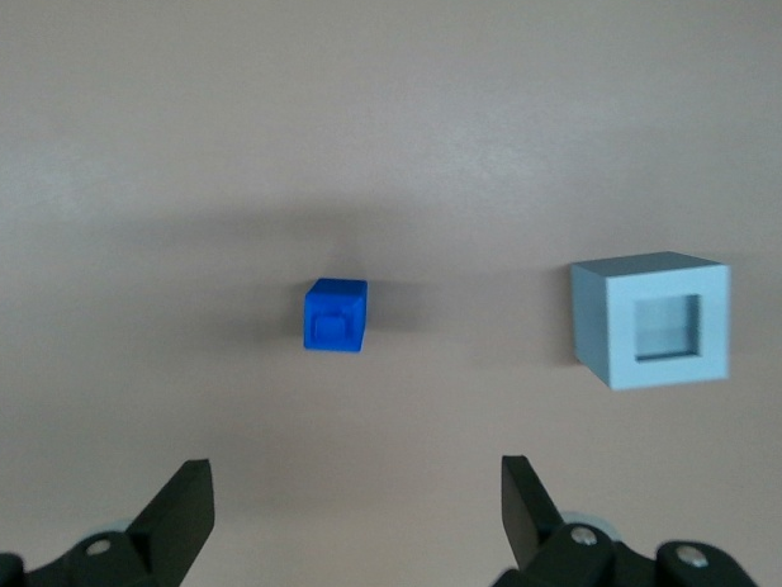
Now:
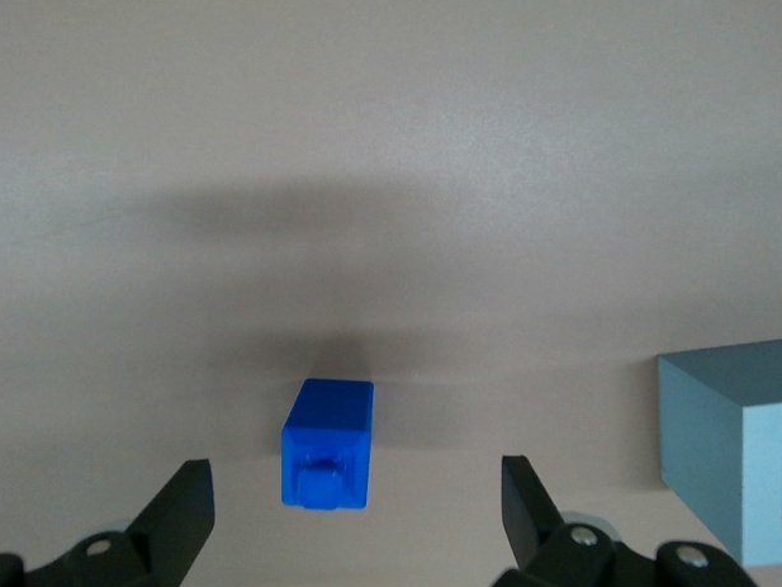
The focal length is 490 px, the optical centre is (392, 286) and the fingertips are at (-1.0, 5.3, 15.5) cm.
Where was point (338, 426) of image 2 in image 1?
[343, 293]
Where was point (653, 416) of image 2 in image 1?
[567, 308]
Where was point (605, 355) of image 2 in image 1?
[532, 263]
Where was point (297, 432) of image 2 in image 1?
[315, 297]
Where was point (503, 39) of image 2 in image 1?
[458, 35]
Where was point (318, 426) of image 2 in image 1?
[330, 293]
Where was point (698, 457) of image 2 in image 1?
[590, 325]
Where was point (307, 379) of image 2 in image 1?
[319, 278]
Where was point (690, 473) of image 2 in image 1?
[586, 340]
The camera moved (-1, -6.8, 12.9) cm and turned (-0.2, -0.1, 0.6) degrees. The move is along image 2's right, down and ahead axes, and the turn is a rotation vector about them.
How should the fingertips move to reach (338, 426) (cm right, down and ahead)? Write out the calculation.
Same point in image 1: (343, 293)
Lens distortion: small
Corrected for the turn = (343, 293) rotated by (0.2, 0.1, -0.6) degrees = (344, 292)
Shift in y = 292 - 426 = -134 px
Pixels from centre = 292 - 286 = 6 px
Depth = (focal length · move down - pixels from centre · move ahead) / shift = (490 · (-6.8) - 6 · 12.9) / (-134) = (-3332 - 77.4) / (-134) = -3409.4 / (-134) = 25.4 cm
Right of the camera = (x - centre x) · depth / focal length = (338 - 392) · 25.4 / 490 = -2.8 cm
Down from the camera = (y - centre y) · depth / focal length = (426 - 286) · 25.4 / 490 = 7.3 cm
From the fingertips = (right, down, depth) - fingertips = (-2.8, 7.3, 25.4) - (-1.0, 5.3, 15.5) = (-1.8, 2.0, 9.9) cm
Between the fingers? no
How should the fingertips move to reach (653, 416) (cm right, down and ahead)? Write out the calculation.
Same point in image 1: (567, 308)
Lens distortion: small
Corrected for the turn = (567, 308) rotated by (0.2, 0.1, -0.6) degrees = (568, 304)
Shift in y = 304 - 416 = -112 px
Pixels from centre = 304 - 286 = 18 px
Depth = (focal length · move down - pixels from centre · move ahead) / shift = (490 · (-6.8) - 18 · 12.9) / (-112) = (-3332 - 232.2) / (-112) = -3564.2 / (-112) = 31.8 cm
Right of the camera ≈ 17.1 cm
Down from the camera ≈ 8.6 cm
From the fingertips = (right, down, depth) - fingertips = (17.1, 8.6, 31.8) - (-1.0, 5.3, 15.5) = (18.1, 3.3, 16.3) cm
Between the fingers? no
